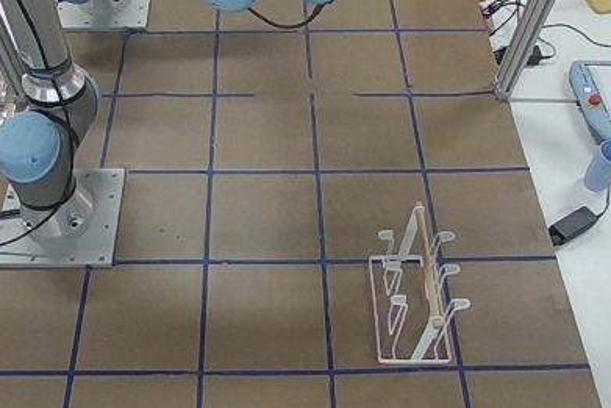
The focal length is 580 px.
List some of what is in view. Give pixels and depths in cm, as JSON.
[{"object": "black power adapter", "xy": [564, 229], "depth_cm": 128.5}, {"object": "white wire cup rack", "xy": [411, 316], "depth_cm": 111.4}]
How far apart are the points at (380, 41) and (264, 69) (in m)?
0.324
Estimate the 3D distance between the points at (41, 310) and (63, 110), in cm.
38.4
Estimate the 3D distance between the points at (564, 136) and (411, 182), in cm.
48.3
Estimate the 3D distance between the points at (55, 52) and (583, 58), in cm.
138.7
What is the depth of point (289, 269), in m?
1.179
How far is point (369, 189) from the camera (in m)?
1.275
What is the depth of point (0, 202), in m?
1.255
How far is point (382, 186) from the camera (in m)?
1.275
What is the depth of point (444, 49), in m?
1.504
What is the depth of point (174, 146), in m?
1.344
